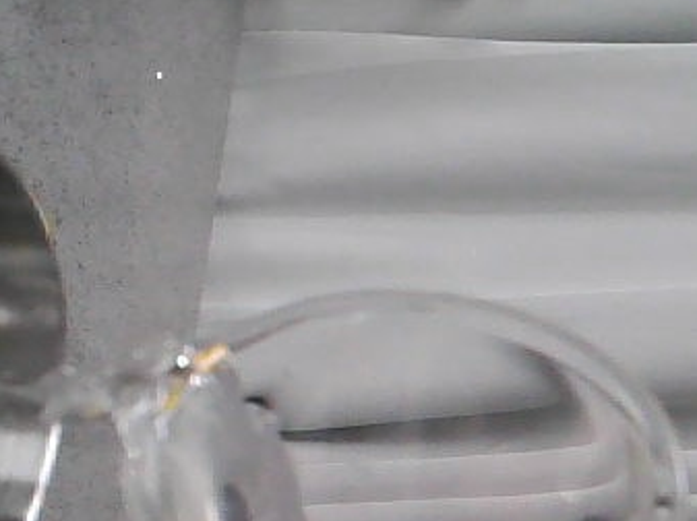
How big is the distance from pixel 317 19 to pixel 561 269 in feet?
1.038

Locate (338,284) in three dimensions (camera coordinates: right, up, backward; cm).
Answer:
(-0.8, -1.8, -75.5)

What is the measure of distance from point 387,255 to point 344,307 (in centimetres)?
66.4

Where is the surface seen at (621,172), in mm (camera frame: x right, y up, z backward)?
(208, 67, -768)

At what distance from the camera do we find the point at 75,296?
0.535 metres

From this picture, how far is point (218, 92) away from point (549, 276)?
29.7cm

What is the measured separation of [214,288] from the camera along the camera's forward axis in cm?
75.7

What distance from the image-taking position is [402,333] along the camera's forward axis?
105 mm

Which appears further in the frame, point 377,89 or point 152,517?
point 377,89

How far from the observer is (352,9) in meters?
0.886

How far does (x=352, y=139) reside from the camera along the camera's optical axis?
804mm

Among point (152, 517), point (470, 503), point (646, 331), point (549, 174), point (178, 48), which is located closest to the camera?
point (152, 517)

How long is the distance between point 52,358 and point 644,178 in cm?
70.3

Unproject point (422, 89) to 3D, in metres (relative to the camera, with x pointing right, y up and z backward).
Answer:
(0.059, 0.135, -0.810)

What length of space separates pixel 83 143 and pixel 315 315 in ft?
1.562

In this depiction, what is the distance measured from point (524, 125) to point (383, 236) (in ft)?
0.453

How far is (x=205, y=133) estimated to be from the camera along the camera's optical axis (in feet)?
2.527

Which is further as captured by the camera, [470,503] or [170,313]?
[170,313]

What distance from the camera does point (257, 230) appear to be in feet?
2.590

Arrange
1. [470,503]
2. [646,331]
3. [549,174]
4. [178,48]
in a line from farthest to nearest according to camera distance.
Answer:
[549,174], [178,48], [646,331], [470,503]

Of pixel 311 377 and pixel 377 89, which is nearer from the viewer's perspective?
pixel 311 377

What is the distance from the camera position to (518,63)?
2.628ft

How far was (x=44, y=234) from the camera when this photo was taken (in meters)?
0.113
